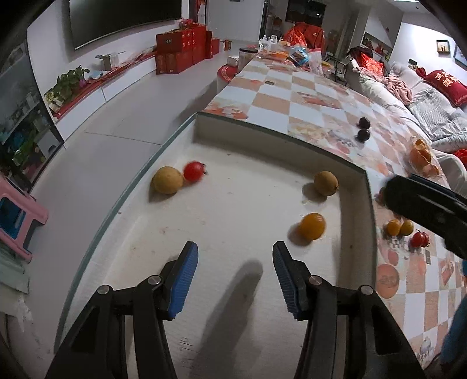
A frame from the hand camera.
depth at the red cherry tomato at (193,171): 16.2 cm
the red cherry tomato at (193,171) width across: 2.0 cm
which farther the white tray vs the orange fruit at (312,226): the orange fruit
